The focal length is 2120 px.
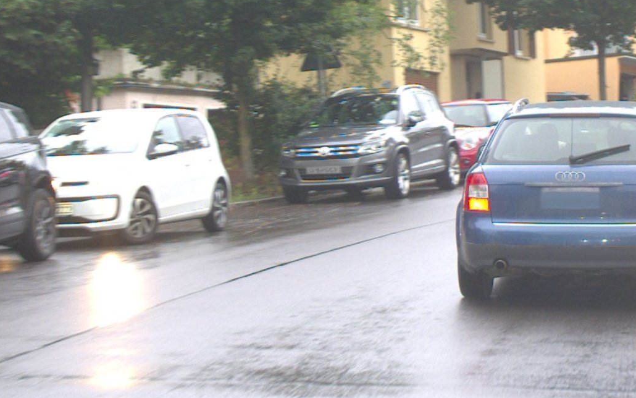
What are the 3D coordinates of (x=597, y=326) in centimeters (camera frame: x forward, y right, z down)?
(1392, 182, 82)

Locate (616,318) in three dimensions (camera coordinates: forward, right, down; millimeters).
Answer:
(14331, 2012, 799)

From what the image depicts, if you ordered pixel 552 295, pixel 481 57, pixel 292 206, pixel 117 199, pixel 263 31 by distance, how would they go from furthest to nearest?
pixel 481 57
pixel 263 31
pixel 292 206
pixel 117 199
pixel 552 295

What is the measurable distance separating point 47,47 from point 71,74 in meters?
3.43

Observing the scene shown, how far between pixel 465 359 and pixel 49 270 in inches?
298

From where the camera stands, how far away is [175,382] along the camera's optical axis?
11.1m

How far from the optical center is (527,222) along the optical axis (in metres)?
14.2

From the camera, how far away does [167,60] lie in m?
35.5

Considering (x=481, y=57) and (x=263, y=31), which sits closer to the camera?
(x=263, y=31)

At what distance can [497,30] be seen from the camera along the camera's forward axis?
192 feet

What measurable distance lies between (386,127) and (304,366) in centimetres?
1930

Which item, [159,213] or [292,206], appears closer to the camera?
[159,213]

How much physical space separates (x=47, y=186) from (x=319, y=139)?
11204 mm

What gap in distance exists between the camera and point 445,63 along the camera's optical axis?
52.0 meters

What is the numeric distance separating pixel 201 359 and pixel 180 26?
23124 millimetres

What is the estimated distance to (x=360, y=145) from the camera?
1201 inches

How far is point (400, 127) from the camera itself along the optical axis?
3103 cm

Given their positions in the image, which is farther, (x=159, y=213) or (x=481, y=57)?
(x=481, y=57)

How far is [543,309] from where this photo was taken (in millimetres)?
14678

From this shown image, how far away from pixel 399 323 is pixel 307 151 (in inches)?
676

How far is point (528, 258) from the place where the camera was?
14.1m

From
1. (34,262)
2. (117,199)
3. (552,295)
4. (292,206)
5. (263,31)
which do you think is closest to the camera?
(552,295)

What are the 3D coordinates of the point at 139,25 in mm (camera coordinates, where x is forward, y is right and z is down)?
(33442, -2825, -2728)
